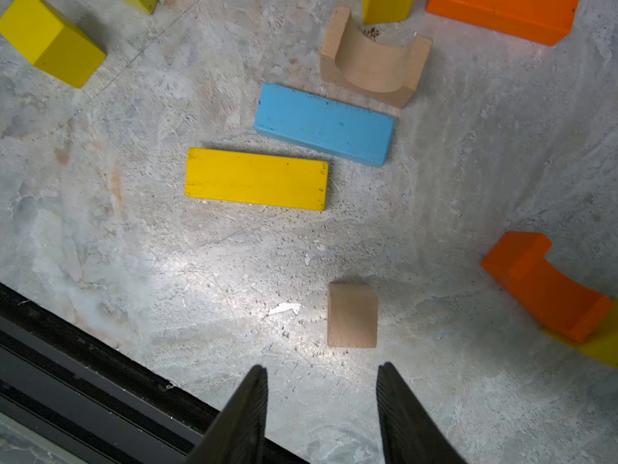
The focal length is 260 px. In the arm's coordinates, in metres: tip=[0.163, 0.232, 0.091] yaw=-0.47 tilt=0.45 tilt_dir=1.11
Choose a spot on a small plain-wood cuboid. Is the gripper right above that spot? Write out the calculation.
Small plain-wood cuboid: at (352, 316)
Going straight down, the gripper lands at: (315, 304)
Offset right in the picture ~ 0.021 m
Offset up in the picture ~ 0.002 m
Picture right, in the arm's axes = (cos(yaw), sin(yaw)) = (cos(-0.47), sin(-0.47)) = (0.892, -0.453)
Picture up, in the arm's axes = (-sin(yaw), cos(yaw)) = (0.453, 0.892)
Move = offset right * picture right + offset up * picture up = 0.021 * (0.892, -0.453) + 0.002 * (0.453, 0.892) = (0.020, -0.008) m
Goal = tip + move = (0.163, 0.232) + (0.020, -0.008) = (0.183, 0.224) m
Distance to move = sqrt(0.020**2 + (-0.008)**2) = 0.022 m
Lined up (within 0.02 m)? 0.022 >= 0.02, so no
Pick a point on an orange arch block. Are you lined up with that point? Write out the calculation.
Orange arch block: at (545, 285)
Going straight down, the gripper lands at: (315, 304)
Offset right in the picture ~ 0.144 m
Offset up in the picture ~ 0.018 m
Picture right, in the arm's axes = (cos(yaw), sin(yaw)) = (cos(-0.47), sin(-0.47)) = (0.892, -0.453)
Picture up, in the arm's axes = (-sin(yaw), cos(yaw)) = (0.453, 0.892)
Move = offset right * picture right + offset up * picture up = 0.144 * (0.892, -0.453) + 0.018 * (0.453, 0.892) = (0.137, -0.049) m
Goal = tip + move = (0.163, 0.232) + (0.137, -0.049) = (0.300, 0.183) m
Distance to move = sqrt(0.137**2 + (-0.049)**2) = 0.145 m
Lined up (within 0.02 m)? 0.145 >= 0.02, so no
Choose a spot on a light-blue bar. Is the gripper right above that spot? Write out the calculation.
Light-blue bar: at (325, 123)
Going straight down, the gripper lands at: (315, 304)
Offset right in the picture ~ 0.006 m
Offset up in the picture ~ 0.113 m
Picture right, in the arm's axes = (cos(yaw), sin(yaw)) = (cos(-0.47), sin(-0.47)) = (0.892, -0.453)
Picture up, in the arm's axes = (-sin(yaw), cos(yaw)) = (0.453, 0.892)
Move = offset right * picture right + offset up * picture up = 0.006 * (0.892, -0.453) + 0.113 * (0.453, 0.892) = (0.057, 0.098) m
Goal = tip + move = (0.163, 0.232) + (0.057, 0.098) = (0.220, 0.330) m
Distance to move = sqrt(0.057**2 + 0.098**2) = 0.113 m
Lined up (within 0.02 m)? 0.113 >= 0.02, so no
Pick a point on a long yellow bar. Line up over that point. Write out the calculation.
Long yellow bar: at (256, 178)
Going straight down, the gripper lands at: (315, 304)
Offset right in the picture ~ -0.039 m
Offset up in the picture ~ 0.081 m
Picture right, in the arm's axes = (cos(yaw), sin(yaw)) = (cos(-0.47), sin(-0.47)) = (0.892, -0.453)
Picture up, in the arm's axes = (-sin(yaw), cos(yaw)) = (0.453, 0.892)
Move = offset right * picture right + offset up * picture up = -0.039 * (0.892, -0.453) + 0.081 * (0.453, 0.892) = (0.002, 0.090) m
Goal = tip + move = (0.163, 0.232) + (0.002, 0.090) = (0.165, 0.322) m
Distance to move = sqrt(0.002**2 + 0.090**2) = 0.090 m
Lined up before the move (within 0.02 m)? 0.090 >= 0.02, so no
